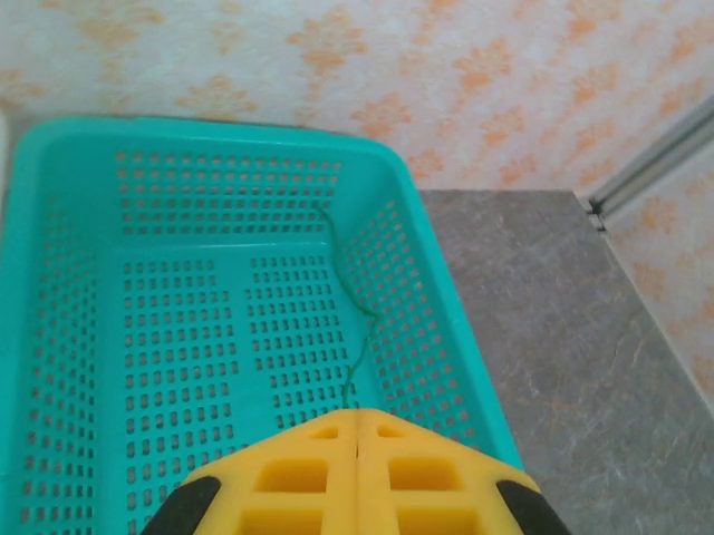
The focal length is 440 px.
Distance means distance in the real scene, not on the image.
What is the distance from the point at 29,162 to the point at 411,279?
9.91 inches

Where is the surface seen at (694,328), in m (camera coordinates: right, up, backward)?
(0.448, -0.078, -0.568)

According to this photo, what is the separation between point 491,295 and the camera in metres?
0.461

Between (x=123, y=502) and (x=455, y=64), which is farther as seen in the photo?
(x=455, y=64)

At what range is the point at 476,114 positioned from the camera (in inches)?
16.80

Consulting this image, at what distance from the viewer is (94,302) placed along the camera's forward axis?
0.304 m

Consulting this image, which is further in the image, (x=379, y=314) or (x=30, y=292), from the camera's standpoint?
(x=379, y=314)

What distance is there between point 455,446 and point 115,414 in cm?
28.3

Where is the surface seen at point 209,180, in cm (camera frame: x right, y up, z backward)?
(-10.8, 6.7, -33.1)

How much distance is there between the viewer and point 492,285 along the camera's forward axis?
0.468m

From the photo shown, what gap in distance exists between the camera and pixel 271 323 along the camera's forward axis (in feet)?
1.174

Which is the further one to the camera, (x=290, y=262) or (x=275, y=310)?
(x=290, y=262)

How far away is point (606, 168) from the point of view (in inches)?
23.28

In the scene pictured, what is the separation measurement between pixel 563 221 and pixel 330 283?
0.351 meters

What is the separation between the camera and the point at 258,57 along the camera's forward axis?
310 mm

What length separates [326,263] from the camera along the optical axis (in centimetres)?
40.6

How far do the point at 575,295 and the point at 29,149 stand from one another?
522mm

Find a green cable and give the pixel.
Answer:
(363, 352)
